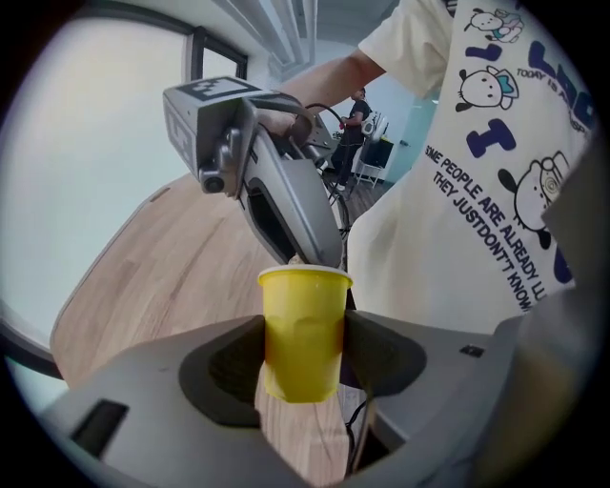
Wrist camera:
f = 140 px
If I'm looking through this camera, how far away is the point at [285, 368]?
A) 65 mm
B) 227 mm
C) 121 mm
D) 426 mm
A
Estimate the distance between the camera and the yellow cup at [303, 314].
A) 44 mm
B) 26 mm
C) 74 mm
C
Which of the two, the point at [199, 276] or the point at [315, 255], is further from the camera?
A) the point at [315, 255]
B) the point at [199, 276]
B
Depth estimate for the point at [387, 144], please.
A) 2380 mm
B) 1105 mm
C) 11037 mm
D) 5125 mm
A
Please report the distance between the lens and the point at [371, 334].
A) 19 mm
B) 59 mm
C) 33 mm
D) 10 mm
B
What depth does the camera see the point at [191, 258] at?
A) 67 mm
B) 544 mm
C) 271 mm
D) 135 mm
C
